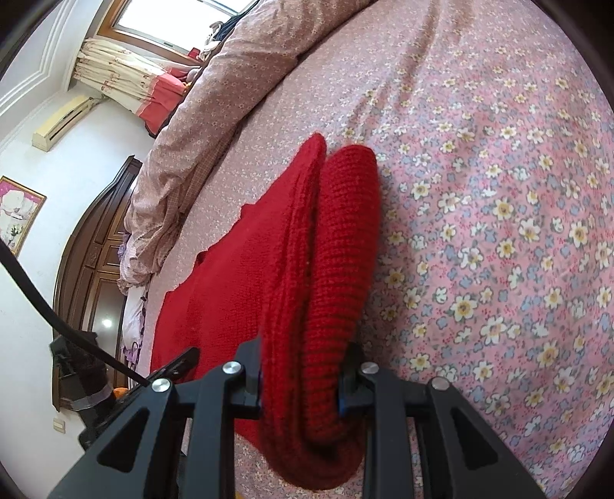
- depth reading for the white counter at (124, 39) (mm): Not in frame.
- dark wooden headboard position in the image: (96, 249)
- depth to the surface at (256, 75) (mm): 367
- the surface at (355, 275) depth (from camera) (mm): 91
